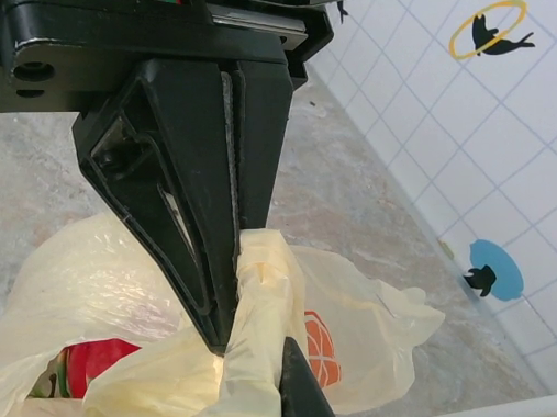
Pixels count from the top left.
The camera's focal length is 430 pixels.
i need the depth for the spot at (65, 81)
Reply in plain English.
Relative to the camera, the spot at (65, 81) sits at a depth of 9.8 centimeters.
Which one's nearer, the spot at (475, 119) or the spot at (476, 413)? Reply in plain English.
Of the spot at (475, 119) and the spot at (476, 413), the lower depth value goes to the spot at (476, 413).
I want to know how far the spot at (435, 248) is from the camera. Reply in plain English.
The spot at (435, 248) sits 63.4 centimeters from the camera.
